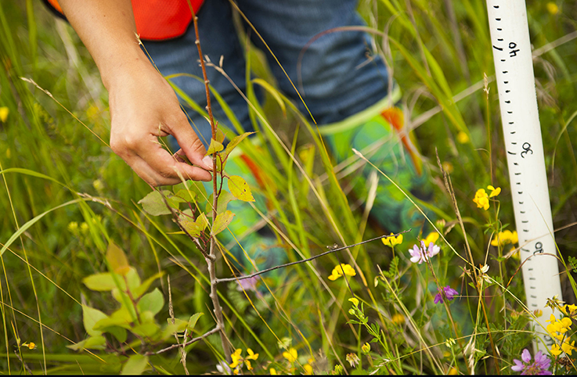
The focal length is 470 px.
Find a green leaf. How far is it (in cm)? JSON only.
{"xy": [115, 321], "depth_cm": 42.5}
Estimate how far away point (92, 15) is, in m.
0.562
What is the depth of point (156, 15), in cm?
76.3
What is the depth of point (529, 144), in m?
0.599
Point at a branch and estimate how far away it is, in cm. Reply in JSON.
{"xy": [308, 259], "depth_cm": 53.8}
